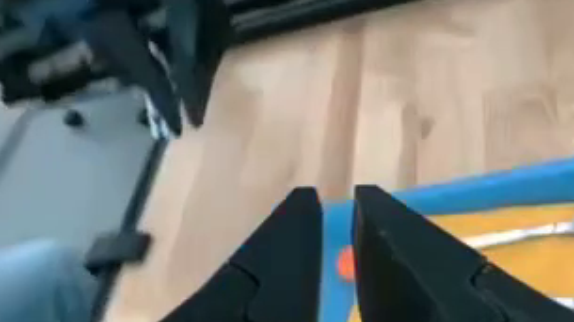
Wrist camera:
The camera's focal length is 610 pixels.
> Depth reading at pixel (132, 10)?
32.6cm
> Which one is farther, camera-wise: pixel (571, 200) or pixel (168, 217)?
Pixel (168, 217)
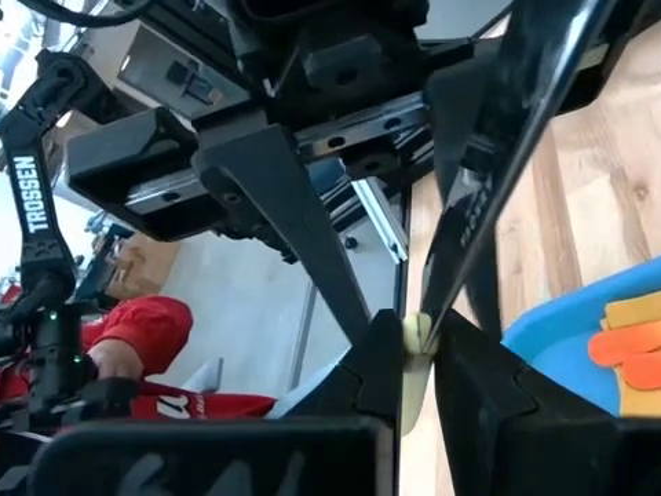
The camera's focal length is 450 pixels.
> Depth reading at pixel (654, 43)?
33.0cm
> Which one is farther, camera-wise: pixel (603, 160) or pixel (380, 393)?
Pixel (603, 160)
